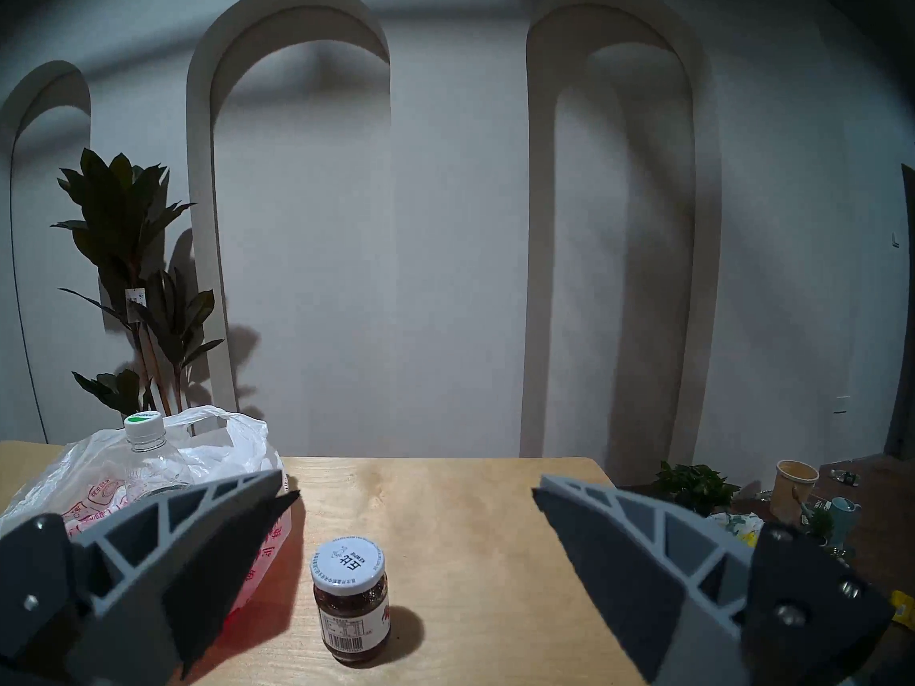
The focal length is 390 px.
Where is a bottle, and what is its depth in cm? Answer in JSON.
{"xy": [158, 468], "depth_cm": 31.6}
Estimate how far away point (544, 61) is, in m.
1.421
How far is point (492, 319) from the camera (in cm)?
148.5
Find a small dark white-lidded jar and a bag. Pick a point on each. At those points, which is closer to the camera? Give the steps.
Small dark white-lidded jar: at (349, 576), depth ≈ 26.8 cm
Bag: at (80, 485), depth ≈ 43.6 cm
Comparison: 26.8 < 43.6
Closer to the camera: small dark white-lidded jar
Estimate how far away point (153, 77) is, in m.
1.290
